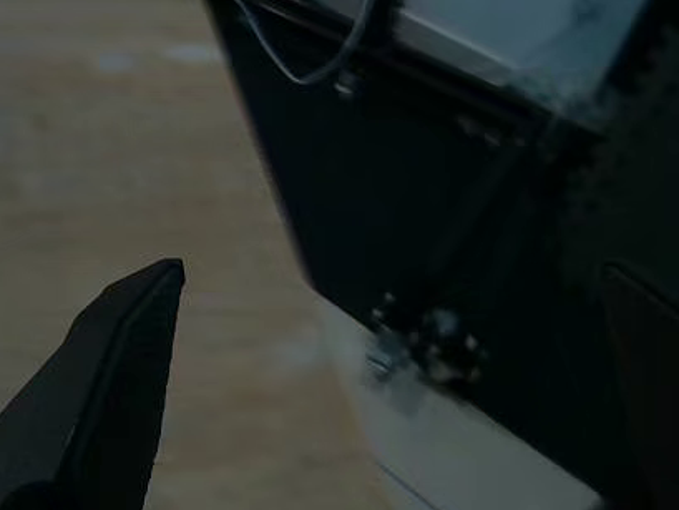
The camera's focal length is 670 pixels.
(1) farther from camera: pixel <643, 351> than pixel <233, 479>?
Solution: nope
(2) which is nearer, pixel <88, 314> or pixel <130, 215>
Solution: Pretty sure it's pixel <88, 314>.
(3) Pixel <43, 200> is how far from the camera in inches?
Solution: It's about 10.0 in away.
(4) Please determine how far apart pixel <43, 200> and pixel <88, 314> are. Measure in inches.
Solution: Roughly 7.3 in in a straight line.
